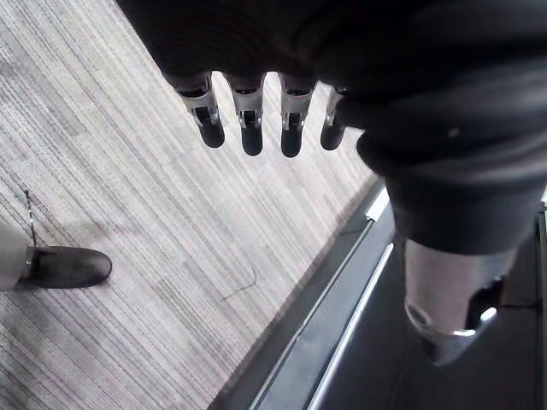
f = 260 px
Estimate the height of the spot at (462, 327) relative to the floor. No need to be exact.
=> approximately 538 millimeters
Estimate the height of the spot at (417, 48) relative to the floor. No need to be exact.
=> approximately 558 millimeters
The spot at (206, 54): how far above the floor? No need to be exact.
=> approximately 507 millimeters
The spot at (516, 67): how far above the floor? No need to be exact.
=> approximately 569 millimeters
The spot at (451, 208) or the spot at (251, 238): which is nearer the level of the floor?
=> the spot at (251, 238)
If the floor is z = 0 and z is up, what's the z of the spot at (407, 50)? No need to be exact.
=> approximately 557 millimeters
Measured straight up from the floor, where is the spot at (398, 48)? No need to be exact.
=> approximately 556 millimeters
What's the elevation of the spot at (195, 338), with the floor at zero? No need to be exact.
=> approximately 0 millimeters
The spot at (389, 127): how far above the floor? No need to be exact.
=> approximately 547 millimeters
